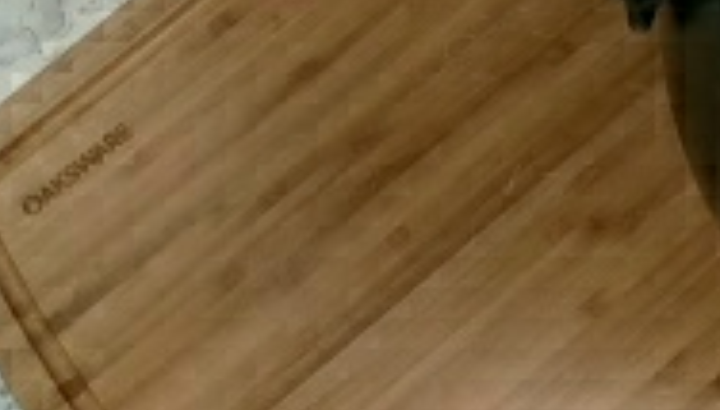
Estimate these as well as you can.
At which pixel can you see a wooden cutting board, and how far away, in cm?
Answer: <392, 323>, 43.4 cm
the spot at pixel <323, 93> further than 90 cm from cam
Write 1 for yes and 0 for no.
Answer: 0
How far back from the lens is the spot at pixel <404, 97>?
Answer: 44.9 cm.
